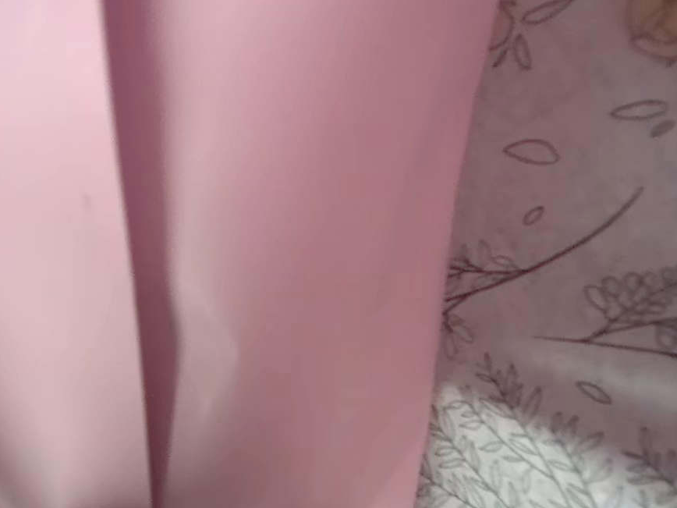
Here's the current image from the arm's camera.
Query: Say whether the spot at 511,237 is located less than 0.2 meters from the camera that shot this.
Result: Yes
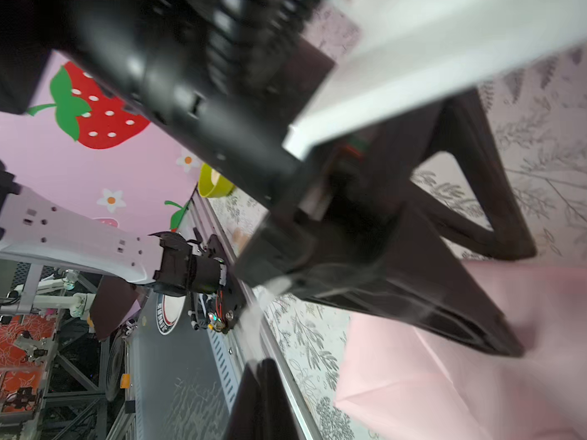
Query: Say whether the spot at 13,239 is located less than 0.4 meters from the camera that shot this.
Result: Yes
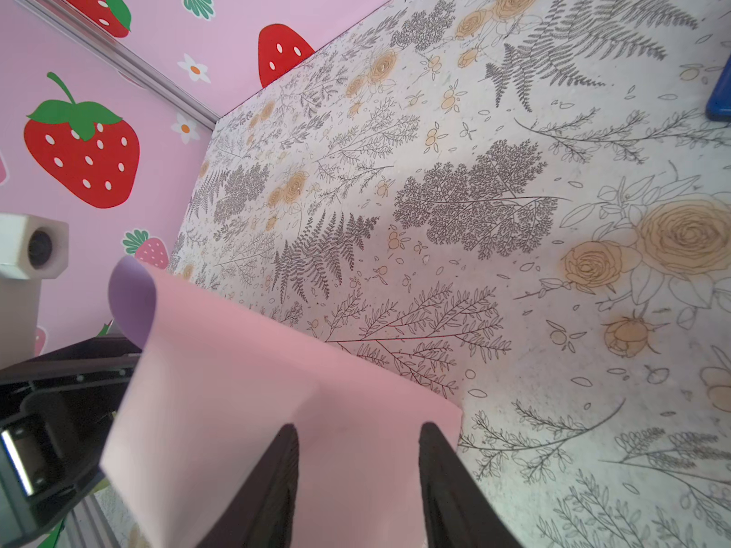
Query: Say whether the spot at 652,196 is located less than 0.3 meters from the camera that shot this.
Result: Yes
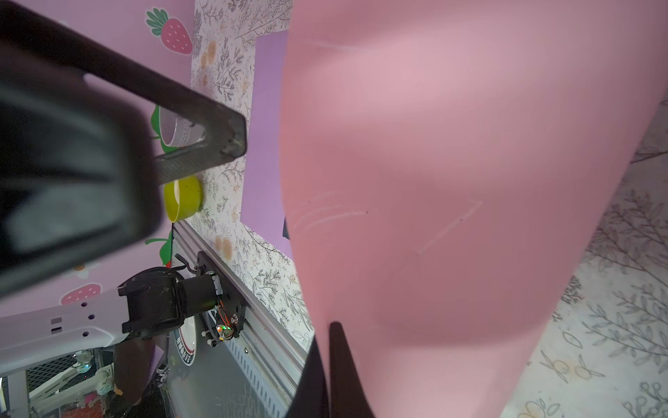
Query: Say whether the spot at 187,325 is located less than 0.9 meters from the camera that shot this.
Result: Yes
